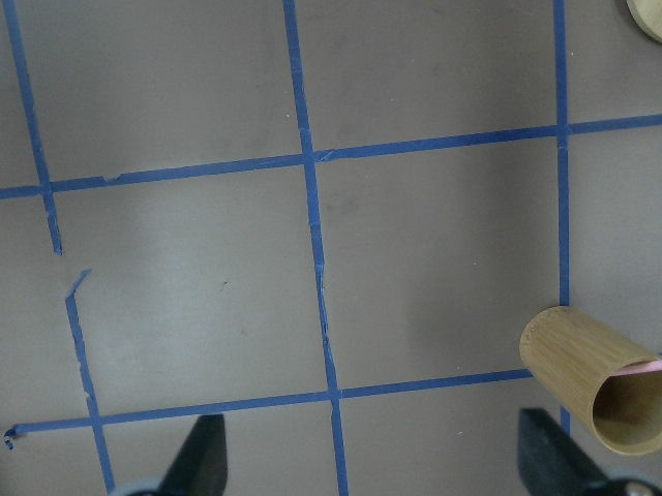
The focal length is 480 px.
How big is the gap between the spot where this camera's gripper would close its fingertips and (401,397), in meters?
0.353

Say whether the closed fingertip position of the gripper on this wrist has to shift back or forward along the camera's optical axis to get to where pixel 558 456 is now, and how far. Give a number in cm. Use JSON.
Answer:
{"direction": "back", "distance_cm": 4.0}

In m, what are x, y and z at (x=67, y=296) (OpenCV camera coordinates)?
(-0.259, 0.047, 0.468)

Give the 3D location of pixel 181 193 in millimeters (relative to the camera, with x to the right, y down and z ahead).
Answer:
(-142, -51, 451)

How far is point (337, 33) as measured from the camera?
16.80 inches

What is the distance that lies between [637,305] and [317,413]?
34.2 centimetres

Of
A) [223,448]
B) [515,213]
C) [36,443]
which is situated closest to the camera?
[223,448]

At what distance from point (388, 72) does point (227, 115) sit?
151 millimetres

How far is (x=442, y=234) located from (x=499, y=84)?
0.146 meters

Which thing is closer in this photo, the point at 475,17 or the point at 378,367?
the point at 475,17

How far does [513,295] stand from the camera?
477 mm

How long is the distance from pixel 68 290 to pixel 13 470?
0.697 ft

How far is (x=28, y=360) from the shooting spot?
48.0 cm

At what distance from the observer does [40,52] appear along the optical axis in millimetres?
425

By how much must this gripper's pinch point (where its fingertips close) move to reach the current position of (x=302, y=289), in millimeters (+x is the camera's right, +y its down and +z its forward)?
(-42, -17, 311)

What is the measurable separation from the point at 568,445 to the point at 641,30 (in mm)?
454

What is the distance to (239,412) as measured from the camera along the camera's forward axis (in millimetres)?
495

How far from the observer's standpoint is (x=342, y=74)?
434 millimetres

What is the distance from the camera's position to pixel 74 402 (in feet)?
1.605

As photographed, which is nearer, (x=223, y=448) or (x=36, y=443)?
(x=223, y=448)

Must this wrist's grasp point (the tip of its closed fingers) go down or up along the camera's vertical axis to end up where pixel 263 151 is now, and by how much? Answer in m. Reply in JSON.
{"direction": "up", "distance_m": 0.147}

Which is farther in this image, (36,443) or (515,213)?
(36,443)

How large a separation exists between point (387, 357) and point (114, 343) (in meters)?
0.273

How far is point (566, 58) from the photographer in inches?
17.13

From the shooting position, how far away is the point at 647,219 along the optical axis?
0.465m

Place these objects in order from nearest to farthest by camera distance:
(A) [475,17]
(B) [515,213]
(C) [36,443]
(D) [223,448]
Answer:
(D) [223,448] → (A) [475,17] → (B) [515,213] → (C) [36,443]

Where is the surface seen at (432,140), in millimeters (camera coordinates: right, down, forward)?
(92, -100, 446)
